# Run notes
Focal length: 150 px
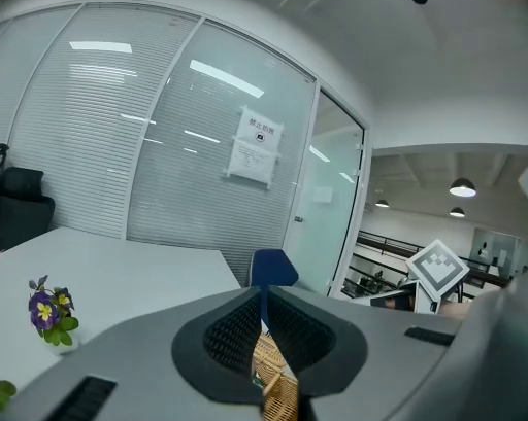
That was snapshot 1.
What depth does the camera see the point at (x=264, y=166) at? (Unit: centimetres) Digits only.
106.6
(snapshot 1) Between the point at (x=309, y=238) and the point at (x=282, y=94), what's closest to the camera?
point at (x=282, y=94)
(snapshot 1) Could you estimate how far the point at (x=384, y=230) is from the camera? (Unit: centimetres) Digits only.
384.1
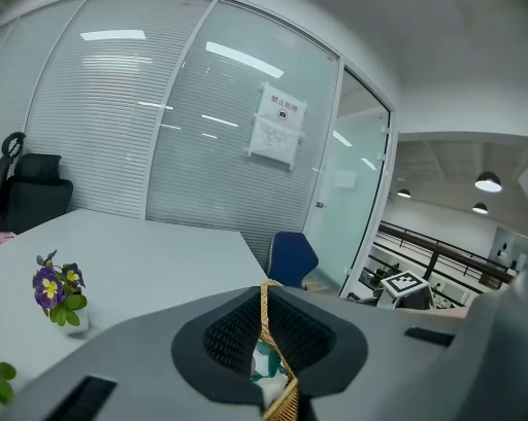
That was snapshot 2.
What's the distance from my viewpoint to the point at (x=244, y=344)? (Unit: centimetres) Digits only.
7.8
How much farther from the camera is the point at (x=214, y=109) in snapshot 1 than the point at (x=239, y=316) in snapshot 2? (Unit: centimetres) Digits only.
78.1
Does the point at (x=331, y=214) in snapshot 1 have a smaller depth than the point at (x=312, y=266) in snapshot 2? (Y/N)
N
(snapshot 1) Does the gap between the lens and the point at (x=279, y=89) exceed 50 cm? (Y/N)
Y
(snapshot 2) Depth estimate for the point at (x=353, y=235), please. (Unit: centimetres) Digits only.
170.4
